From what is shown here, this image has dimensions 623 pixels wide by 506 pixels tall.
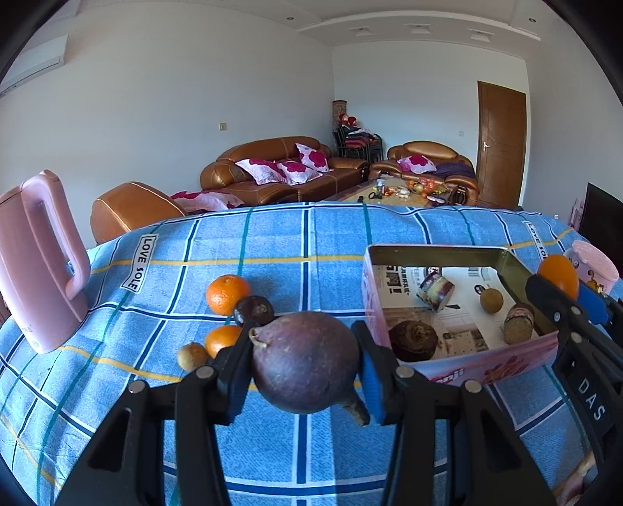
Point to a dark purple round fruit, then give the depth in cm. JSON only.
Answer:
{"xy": [304, 360], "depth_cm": 8.0}

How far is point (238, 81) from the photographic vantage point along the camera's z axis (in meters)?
2.140

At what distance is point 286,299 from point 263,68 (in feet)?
11.123

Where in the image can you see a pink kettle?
(37, 256)

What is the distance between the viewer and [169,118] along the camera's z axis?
1.712 m

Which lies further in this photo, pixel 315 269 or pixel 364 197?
pixel 364 197

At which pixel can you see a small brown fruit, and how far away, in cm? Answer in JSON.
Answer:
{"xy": [192, 356], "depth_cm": 16.8}

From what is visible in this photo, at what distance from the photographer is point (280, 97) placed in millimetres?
2716

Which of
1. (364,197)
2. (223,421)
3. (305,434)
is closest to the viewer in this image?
(223,421)

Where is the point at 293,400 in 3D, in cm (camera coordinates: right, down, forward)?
(-0.4, 5.0, 7.9)

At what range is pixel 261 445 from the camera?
122 millimetres

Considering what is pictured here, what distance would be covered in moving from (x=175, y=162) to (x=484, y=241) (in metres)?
2.481

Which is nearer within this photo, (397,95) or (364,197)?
(364,197)

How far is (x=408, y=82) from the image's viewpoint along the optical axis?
9.425 ft

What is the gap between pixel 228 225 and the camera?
308 millimetres

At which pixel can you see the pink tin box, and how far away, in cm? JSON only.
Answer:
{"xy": [428, 251], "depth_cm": 24.3}

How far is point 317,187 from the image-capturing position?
2281mm

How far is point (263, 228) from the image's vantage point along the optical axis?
11.87 inches

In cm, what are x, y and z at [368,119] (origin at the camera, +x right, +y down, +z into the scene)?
(113.9, -262.6, 358.5)

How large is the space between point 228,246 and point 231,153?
240.1 centimetres

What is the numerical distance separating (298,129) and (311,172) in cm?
128.7
